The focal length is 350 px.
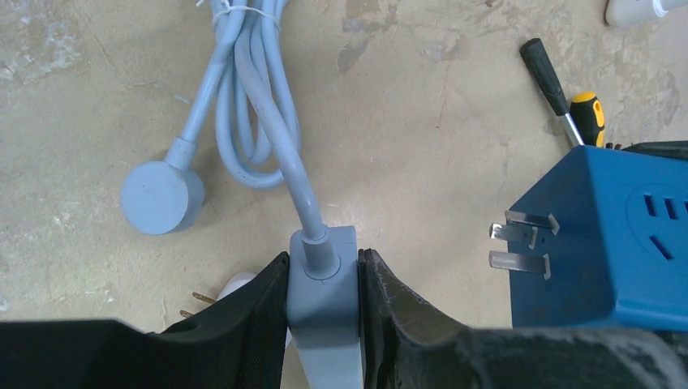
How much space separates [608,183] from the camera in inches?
4.29

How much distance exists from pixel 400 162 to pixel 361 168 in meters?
0.036

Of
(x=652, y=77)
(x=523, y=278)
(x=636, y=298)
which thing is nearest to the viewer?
(x=636, y=298)

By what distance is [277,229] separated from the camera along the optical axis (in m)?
0.239

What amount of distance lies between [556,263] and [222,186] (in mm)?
184

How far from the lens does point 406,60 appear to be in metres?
0.272

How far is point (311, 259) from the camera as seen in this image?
122 millimetres

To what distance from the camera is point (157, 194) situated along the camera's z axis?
171 mm

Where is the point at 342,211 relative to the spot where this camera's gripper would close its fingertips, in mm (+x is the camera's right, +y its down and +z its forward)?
(3, -13, 113)

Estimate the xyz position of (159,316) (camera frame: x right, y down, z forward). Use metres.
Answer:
(-0.116, 0.073, 0.211)

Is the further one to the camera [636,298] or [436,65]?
[436,65]

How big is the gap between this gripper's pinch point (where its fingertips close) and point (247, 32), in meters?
0.115

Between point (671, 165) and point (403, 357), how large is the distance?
118 millimetres

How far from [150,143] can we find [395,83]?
0.176 m

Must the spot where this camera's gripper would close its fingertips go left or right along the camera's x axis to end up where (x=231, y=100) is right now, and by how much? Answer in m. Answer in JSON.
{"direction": "left", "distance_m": 0.050}

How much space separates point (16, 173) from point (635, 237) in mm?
262

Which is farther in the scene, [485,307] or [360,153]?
[485,307]

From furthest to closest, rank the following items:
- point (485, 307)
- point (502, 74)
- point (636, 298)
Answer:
point (485, 307), point (502, 74), point (636, 298)

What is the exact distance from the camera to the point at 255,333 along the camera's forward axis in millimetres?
82

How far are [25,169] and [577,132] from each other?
438mm

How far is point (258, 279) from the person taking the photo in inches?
4.20

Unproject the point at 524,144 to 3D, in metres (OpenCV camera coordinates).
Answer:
(0.175, -0.053, 0.347)

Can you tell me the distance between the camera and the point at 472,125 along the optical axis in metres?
0.312

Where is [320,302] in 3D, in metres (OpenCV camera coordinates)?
(-0.010, 0.037, 0.123)

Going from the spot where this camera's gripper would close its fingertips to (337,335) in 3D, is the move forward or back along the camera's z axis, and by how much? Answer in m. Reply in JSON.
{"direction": "back", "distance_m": 0.020}

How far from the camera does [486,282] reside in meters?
0.344
